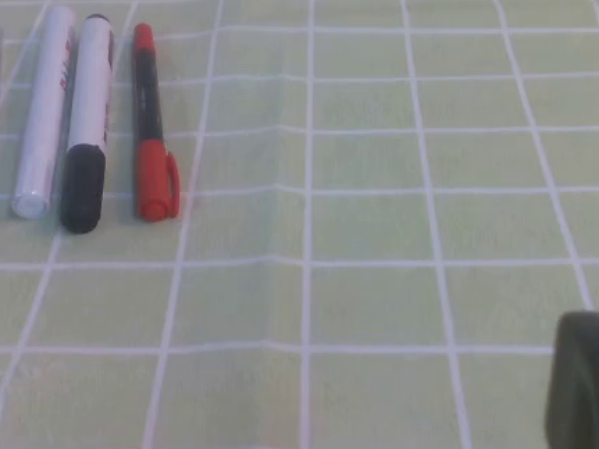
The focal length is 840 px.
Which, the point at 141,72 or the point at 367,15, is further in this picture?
the point at 367,15

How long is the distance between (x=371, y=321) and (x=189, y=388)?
64 mm

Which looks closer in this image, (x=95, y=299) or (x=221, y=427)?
(x=221, y=427)

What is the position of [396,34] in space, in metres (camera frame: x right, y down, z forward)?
(0.048, -0.094, 0.415)

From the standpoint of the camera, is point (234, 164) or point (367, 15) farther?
point (367, 15)

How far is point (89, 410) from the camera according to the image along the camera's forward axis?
25.9cm

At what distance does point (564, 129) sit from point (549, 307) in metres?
0.10

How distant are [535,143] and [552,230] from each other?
0.170 ft

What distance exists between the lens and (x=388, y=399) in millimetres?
258

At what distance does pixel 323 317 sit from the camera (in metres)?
0.28

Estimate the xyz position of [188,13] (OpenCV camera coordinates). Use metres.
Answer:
(-0.058, -0.110, 0.437)

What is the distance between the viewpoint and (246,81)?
389 mm

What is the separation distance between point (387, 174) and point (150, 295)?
4.22 inches

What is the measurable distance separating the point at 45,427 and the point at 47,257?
2.92 inches

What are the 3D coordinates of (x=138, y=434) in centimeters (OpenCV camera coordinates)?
(-4.8, 6.3, 25.3)

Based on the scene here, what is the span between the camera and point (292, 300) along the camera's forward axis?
0.29m

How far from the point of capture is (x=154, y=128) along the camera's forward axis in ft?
1.15

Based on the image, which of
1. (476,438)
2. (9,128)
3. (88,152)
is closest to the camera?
(476,438)

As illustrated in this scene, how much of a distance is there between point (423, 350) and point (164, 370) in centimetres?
8.3

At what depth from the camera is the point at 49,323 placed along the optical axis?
28.6 cm

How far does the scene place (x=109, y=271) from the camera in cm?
30.3

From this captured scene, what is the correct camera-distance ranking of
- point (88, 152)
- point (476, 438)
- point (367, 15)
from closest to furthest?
point (476, 438)
point (88, 152)
point (367, 15)

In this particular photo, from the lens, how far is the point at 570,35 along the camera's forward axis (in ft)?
1.34
